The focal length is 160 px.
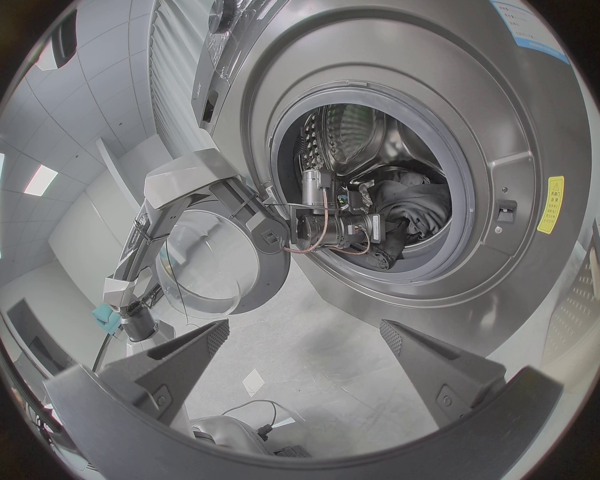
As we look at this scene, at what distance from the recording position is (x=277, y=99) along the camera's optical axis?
0.172 m

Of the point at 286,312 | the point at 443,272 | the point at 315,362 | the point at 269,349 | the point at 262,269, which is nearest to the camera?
the point at 443,272

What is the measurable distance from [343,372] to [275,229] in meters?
0.510

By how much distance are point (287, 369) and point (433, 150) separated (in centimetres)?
71.5

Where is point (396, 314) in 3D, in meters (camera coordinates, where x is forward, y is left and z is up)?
(0.330, -0.225, -0.177)

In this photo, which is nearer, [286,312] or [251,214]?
[251,214]

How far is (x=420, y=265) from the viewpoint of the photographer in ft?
0.753

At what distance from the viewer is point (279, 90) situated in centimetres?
15.9

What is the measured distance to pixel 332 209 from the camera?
23.2 centimetres

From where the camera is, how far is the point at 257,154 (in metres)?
0.287

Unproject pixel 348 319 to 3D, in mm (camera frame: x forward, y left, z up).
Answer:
(572, -182, -305)

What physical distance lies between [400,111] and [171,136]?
9.832ft

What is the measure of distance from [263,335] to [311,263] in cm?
49.9

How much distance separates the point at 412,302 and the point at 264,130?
1.328 ft

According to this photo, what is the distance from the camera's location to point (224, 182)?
0.690 ft

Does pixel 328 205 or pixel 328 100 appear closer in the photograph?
pixel 328 100

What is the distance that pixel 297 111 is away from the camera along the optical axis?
0.542ft

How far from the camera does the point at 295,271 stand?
98.7 cm

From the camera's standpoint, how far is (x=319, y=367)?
0.470 metres

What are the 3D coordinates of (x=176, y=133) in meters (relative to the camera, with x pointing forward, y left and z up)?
(1.597, 1.675, 1.431)

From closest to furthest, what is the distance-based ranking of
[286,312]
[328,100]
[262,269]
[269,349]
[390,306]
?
[328,100], [390,306], [262,269], [269,349], [286,312]

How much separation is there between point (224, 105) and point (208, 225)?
0.259m
